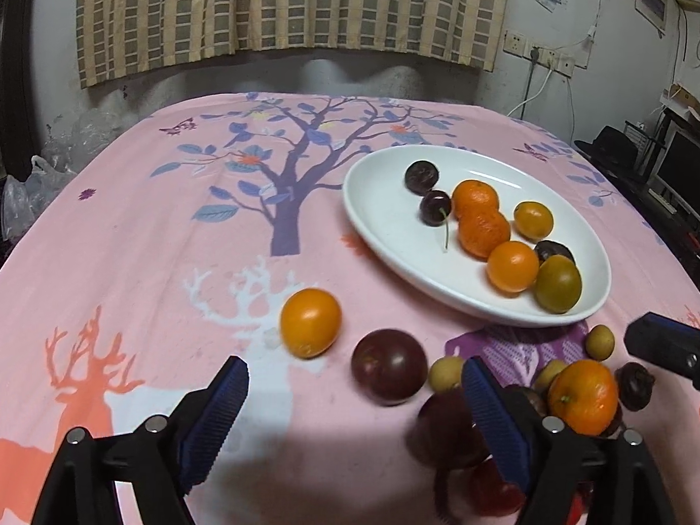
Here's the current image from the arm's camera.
**Question:** For a narrow frame that holds only half the photo, right or left, which half should go in so the tangerine at (583, 396) is excluded?
**Answer:** Left.

**Question:** Suppose a coordinate system puts the dark plum at a lower x than the tangerine at (583, 396). Toward which image side, right or left, does x increase?
**Answer:** Right.

